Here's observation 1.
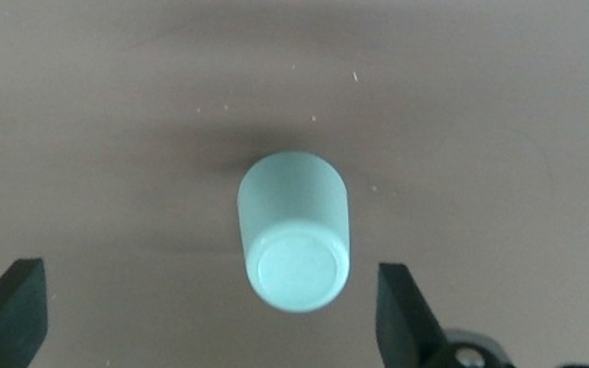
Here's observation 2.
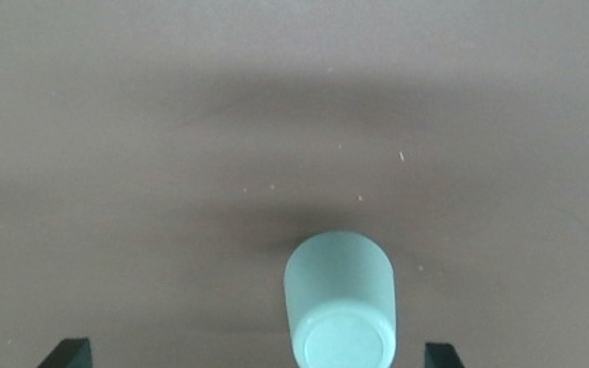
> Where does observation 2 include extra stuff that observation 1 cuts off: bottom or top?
Top
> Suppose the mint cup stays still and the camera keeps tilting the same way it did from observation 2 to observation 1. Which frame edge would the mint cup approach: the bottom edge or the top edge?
The top edge
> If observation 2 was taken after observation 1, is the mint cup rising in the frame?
No
